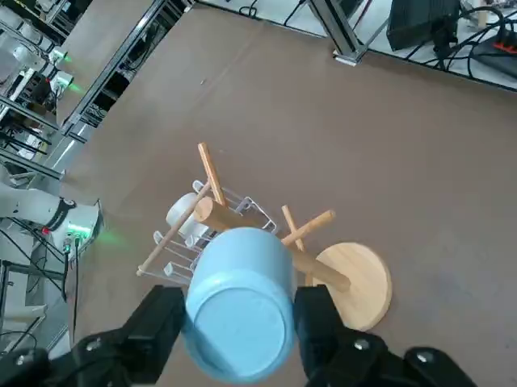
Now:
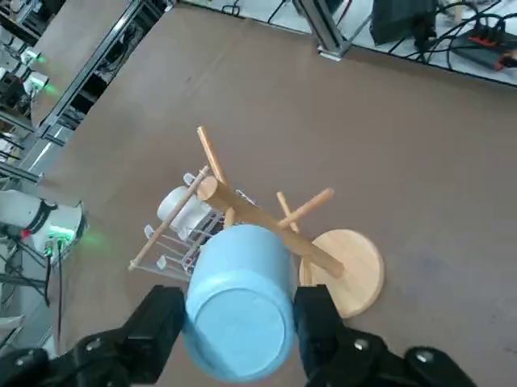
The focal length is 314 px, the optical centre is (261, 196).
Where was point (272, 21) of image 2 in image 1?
[288, 23]
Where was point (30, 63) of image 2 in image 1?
[57, 62]
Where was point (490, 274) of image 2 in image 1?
[505, 299]
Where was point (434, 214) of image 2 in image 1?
[446, 231]
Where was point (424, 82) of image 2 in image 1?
[442, 91]
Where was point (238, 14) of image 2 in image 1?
[255, 16]
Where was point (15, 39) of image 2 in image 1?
[44, 38]
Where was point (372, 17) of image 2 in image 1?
[389, 21]
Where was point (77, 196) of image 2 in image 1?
[96, 194]
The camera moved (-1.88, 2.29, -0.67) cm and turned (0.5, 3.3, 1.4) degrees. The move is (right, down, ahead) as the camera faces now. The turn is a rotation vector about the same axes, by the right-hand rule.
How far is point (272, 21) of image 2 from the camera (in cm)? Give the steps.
Same point in image 1: (288, 23)
Lens distortion: small
Without the rotation = (288, 23) rotated by (-0.5, -3.3, -1.4) degrees = (266, 27)
Parallax in x = 266 - 272 = -6 px, too small to triangulate
Depth ≈ 98.3 cm
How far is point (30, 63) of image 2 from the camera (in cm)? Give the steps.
Same point in image 1: (57, 62)
Lens distortion: small
Without the rotation = (57, 62) rotated by (-0.5, -3.3, -1.4) degrees = (28, 65)
Parallax in x = 28 - 30 = -2 px, too small to triangulate
Depth ≈ 307.0 cm
